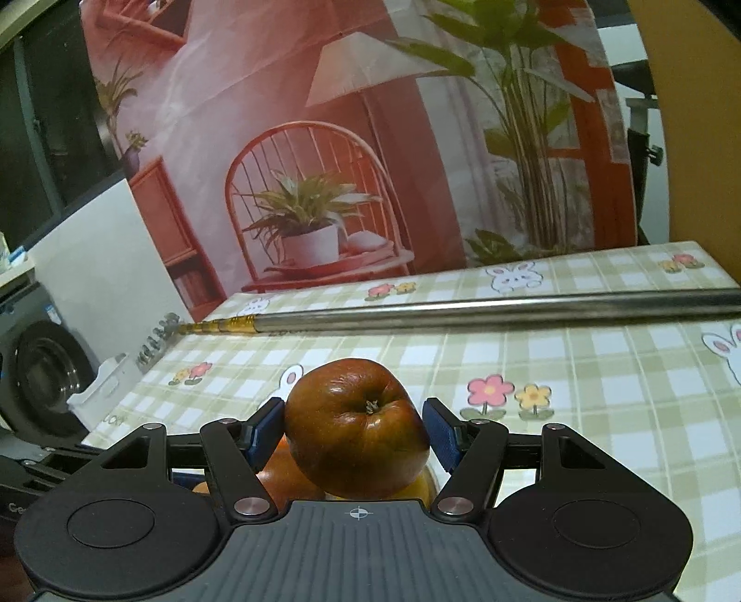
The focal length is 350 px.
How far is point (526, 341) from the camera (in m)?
0.308
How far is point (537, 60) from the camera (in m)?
0.414
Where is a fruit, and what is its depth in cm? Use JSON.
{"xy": [356, 435], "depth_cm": 11.4}
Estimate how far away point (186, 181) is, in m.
0.755
